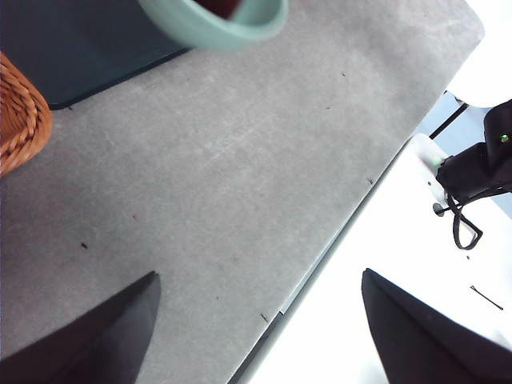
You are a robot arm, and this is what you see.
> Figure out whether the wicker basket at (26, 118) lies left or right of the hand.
Going by the photo, left.
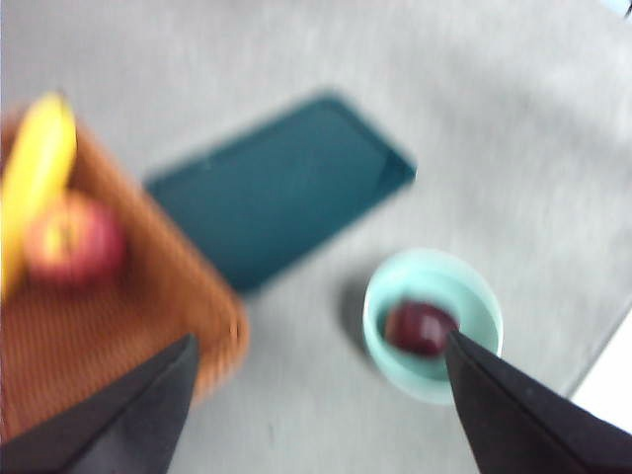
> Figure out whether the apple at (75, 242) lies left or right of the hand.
Going by the photo, left.
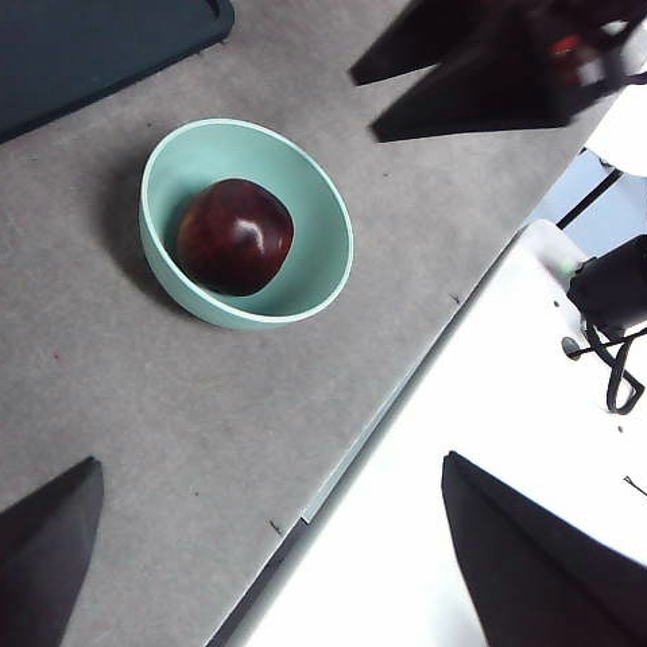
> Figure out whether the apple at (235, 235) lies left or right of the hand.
Going by the photo, left.
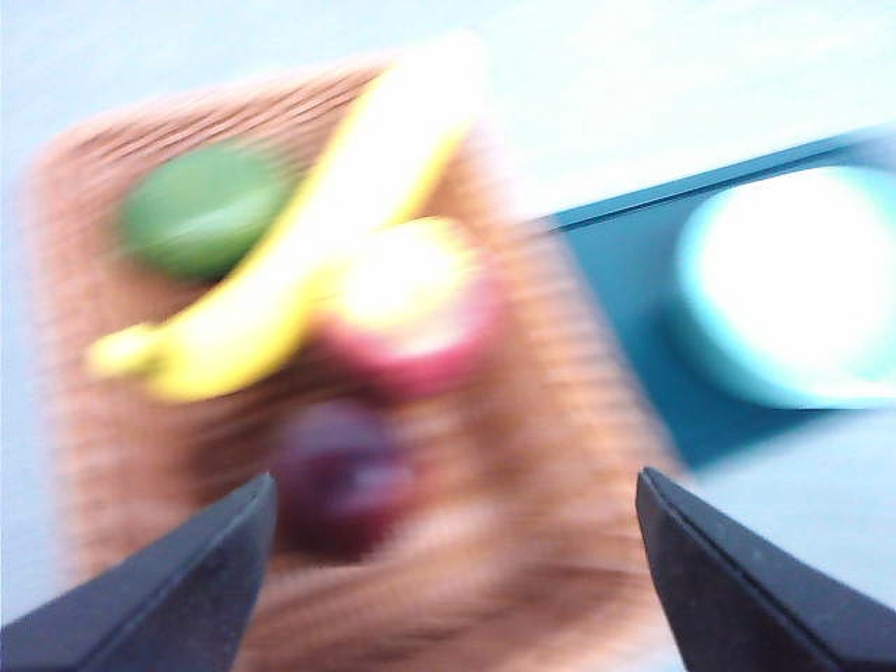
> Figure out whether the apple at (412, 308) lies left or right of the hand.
Going by the photo, left.
